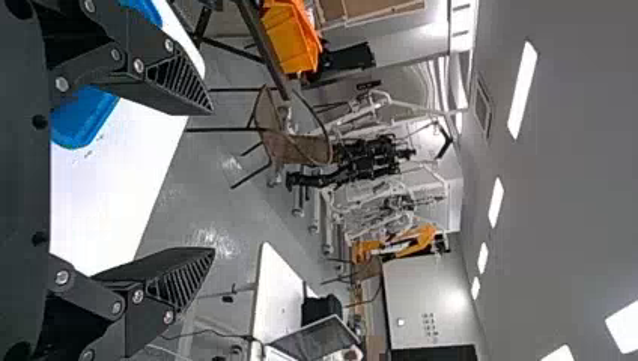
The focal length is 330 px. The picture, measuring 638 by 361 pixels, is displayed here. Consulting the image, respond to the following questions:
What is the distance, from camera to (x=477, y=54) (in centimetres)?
490.1

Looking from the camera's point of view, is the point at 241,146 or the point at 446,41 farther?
the point at 446,41

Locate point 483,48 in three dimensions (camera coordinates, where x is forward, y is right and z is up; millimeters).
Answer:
(4629, 2287, 1864)

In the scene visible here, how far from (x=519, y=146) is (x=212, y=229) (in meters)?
3.884

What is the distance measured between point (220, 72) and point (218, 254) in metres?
1.407

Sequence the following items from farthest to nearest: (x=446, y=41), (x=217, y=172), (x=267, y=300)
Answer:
(x=446, y=41) > (x=217, y=172) > (x=267, y=300)

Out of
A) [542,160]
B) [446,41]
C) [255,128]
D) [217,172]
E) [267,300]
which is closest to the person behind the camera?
[267,300]

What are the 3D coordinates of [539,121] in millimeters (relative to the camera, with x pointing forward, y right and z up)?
(3579, 2385, 643)

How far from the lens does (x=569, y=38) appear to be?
9.342ft

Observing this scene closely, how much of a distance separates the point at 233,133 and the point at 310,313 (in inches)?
66.23

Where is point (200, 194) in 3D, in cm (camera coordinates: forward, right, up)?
(203.7, -76.6, -9.8)

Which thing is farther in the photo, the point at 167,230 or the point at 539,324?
the point at 539,324

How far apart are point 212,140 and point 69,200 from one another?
1923mm

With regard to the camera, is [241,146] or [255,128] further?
[241,146]

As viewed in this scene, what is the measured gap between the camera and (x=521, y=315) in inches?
194.60

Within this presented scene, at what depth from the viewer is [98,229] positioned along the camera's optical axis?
46.6 centimetres

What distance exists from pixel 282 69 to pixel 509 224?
4657mm

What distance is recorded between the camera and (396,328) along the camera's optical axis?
7.411 m

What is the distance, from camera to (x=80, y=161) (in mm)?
455

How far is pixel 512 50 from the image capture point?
387.5cm

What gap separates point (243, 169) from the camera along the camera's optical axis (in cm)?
263.0

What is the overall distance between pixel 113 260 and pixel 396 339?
7.956 metres

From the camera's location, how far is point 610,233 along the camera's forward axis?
2.745 meters
